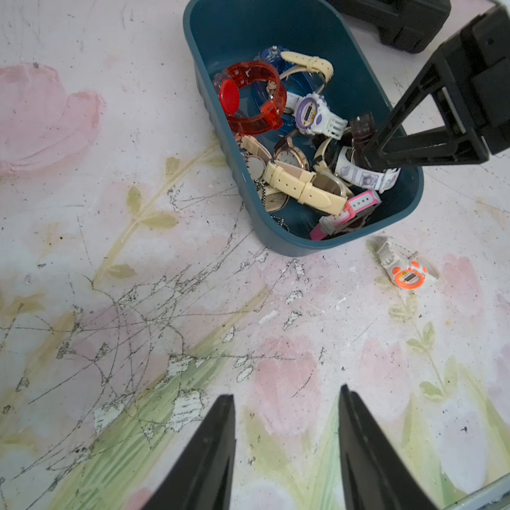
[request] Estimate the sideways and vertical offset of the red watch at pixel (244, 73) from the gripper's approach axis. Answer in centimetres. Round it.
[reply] 4 cm left, 10 cm up
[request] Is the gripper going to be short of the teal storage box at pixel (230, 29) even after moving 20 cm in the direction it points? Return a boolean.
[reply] true
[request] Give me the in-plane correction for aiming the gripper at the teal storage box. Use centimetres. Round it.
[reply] 6 cm left, 14 cm up
